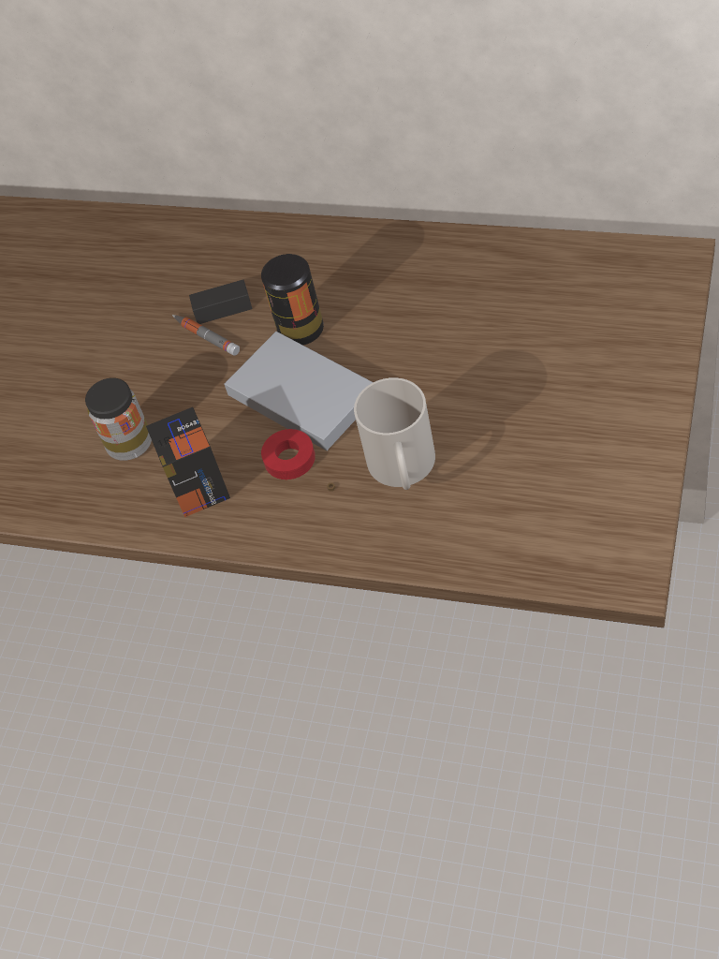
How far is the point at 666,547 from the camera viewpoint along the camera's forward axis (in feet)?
5.758

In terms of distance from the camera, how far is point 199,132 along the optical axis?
218.2cm

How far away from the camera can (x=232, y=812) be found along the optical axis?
252.1 centimetres

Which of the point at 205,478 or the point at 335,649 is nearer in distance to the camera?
the point at 205,478

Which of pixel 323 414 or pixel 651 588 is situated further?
pixel 323 414

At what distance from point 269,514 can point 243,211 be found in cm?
56.4

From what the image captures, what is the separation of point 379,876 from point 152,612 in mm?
696

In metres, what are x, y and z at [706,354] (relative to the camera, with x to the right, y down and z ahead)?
(0.554, -0.200, 2.326)

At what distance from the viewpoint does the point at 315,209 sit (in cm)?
226.0

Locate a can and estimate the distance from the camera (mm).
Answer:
(292, 298), 1948 mm

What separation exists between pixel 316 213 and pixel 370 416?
0.529 m

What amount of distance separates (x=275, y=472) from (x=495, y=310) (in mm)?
392

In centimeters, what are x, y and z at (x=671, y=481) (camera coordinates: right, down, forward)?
(38.7, 0.3, 180.8)

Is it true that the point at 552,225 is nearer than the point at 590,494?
No

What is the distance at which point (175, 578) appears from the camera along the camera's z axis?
282.2 cm

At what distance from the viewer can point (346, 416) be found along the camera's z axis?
75.45 inches

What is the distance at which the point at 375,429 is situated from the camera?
6.202 ft

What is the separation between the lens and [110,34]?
206.3 centimetres

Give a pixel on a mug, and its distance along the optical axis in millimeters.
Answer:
(399,449), 1780 millimeters
